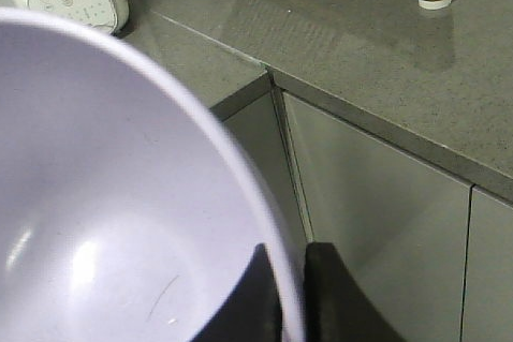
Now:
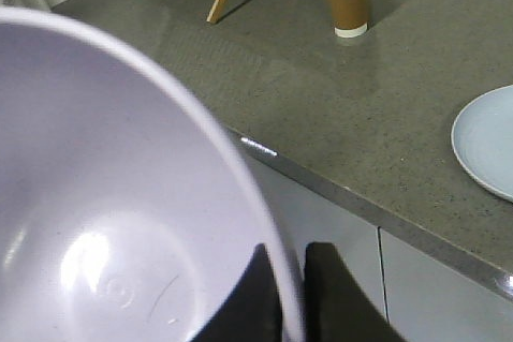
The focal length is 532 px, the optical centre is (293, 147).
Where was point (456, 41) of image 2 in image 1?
out of view
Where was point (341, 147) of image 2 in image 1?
[435, 109]
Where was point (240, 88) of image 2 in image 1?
[328, 54]
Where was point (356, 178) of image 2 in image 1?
[453, 137]
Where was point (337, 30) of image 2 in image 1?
[421, 2]
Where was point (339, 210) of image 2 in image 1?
[431, 170]
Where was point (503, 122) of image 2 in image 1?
out of view
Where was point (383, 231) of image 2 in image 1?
[478, 189]
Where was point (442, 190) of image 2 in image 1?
out of view
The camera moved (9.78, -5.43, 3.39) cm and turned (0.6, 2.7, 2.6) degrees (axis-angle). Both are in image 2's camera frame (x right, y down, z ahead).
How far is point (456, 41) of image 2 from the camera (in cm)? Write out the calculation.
Match in image 1: out of view, so can't triangulate
Estimated depth ≈ 88.7 cm
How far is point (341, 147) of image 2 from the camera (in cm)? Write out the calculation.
Match in image 1: (435, 109)
Lens distortion: small
Corrected for the turn = (435, 109) rotated by (-0.6, -2.7, -2.6) degrees = (407, 109)
Disparity in x = 407 − 341 = 66 px
Pixels from centre = 407 − 293 = 114 px
Depth = (focal length × move right − pixels from centre × move ahead) / disparity = (532 × 9.78 − 114 × 3.39) / 66 = (5202.96 − 386.46) / 66 = 4816.5 / 66 = 73.0 cm
